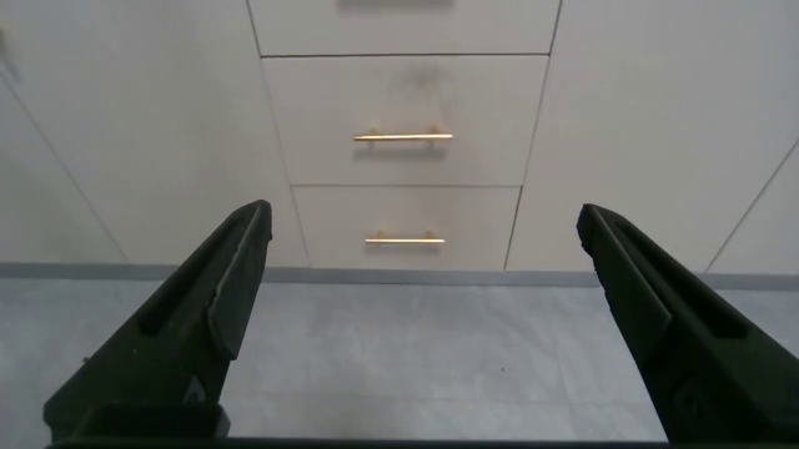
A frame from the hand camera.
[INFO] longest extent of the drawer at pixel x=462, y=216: 15.2 inches
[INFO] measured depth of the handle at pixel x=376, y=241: 29.3 inches
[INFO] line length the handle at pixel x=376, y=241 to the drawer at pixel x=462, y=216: 6.4 inches
